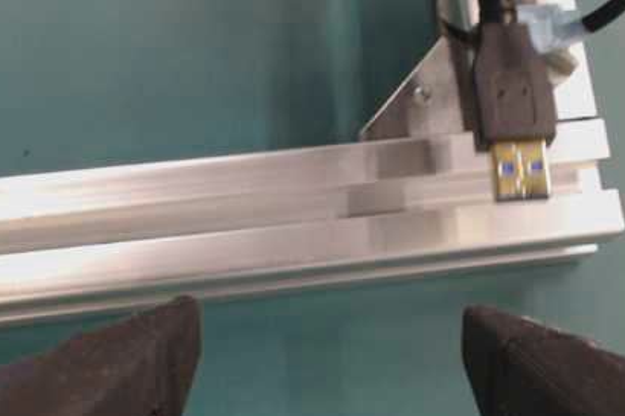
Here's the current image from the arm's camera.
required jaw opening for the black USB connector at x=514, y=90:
1.6 centimetres
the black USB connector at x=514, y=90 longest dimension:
3.7 centimetres
